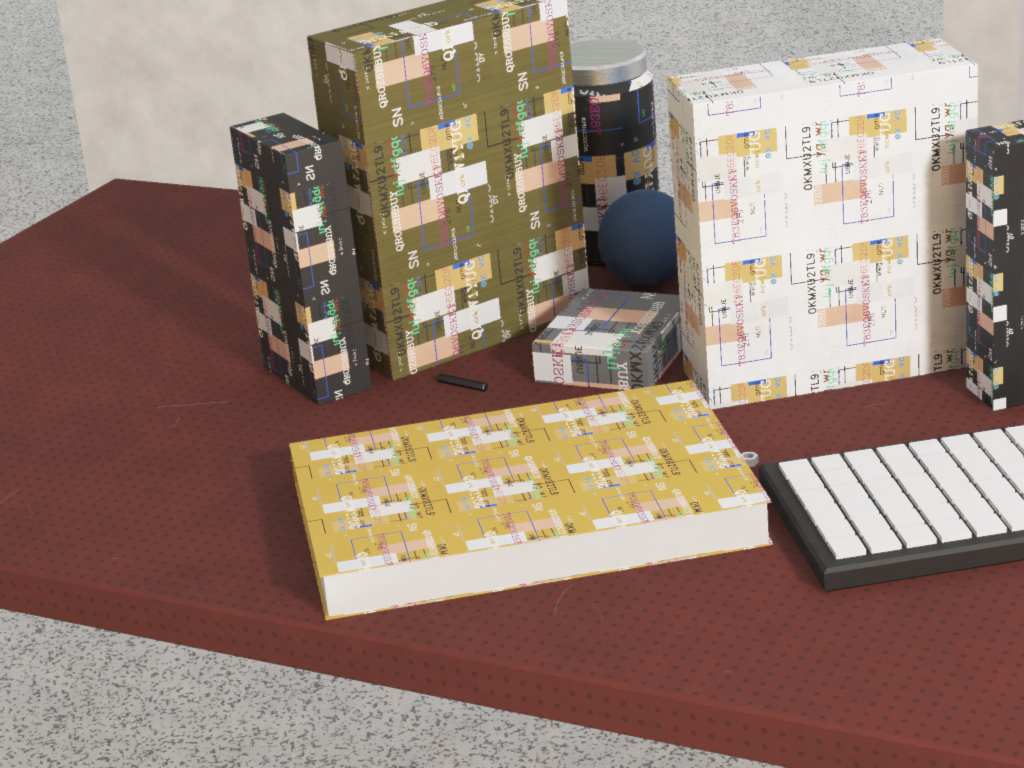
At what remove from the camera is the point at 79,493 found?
135.7 centimetres

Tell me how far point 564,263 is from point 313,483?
1.016 ft

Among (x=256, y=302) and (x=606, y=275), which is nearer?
(x=256, y=302)

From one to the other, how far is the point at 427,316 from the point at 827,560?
38.7 centimetres

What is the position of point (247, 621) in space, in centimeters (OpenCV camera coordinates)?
(-14.1, 12.7, 120.9)

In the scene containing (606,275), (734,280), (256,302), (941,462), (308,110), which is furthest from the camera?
(308,110)

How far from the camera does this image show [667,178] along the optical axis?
12.414ft

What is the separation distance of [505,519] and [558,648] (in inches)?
3.93

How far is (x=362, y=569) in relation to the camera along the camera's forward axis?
1.186m

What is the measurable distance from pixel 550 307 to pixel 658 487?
306mm

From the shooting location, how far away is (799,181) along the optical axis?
133.7 cm

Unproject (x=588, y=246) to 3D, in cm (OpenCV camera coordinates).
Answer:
(5.4, -9.7, 160.8)

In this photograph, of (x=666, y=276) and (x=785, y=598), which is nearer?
(x=785, y=598)

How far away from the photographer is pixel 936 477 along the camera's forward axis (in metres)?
1.244

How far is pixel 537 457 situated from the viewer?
50.67 inches

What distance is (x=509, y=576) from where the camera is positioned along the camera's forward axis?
1205 mm

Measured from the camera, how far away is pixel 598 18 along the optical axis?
4.721 metres
